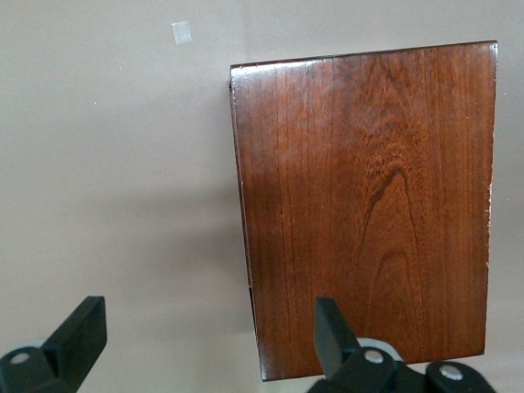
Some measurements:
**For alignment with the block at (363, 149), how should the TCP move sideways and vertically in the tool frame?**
5.5 in to the right, 2.9 in up.

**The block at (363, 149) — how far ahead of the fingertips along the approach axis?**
7.6 in.

